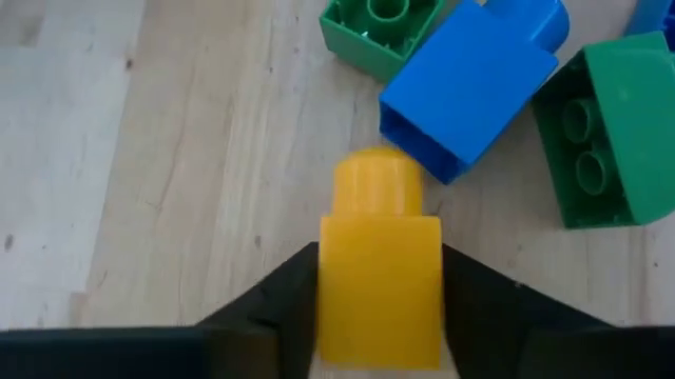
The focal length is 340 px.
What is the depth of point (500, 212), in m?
0.120
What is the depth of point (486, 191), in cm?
12.1
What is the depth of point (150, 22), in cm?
14.5
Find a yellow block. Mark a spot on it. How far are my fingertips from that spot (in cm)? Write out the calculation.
Where the fingertips would meet: at (371, 253), depth ≈ 11.0 cm
Yellow block: at (381, 276), depth ≈ 9.0 cm
Ahead = object depth - fingertip depth = 9.0 - 11.0 = -2.0 cm
Right of the fingertips ≈ 0.1 cm
Down from the fingertips ≈ 0.3 cm
Total distance = √(ahead² + right² + down²) = √((-2.0)² + 0.1² + 0.3²) = 2.0 cm
